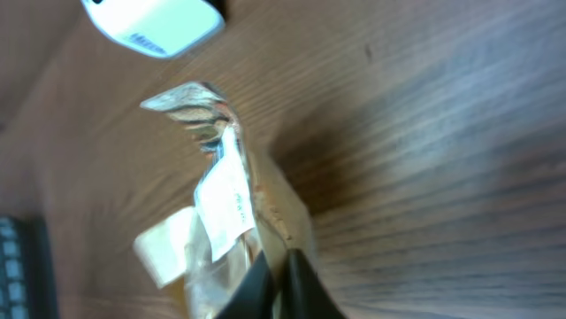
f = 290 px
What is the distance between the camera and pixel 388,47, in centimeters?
15.7 cm
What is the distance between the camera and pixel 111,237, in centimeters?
36.2 cm
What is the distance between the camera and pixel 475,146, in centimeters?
13.6 cm
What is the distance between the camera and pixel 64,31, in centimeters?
41.3 cm
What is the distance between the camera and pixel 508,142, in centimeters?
12.9 cm
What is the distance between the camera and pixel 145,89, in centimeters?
30.0 cm
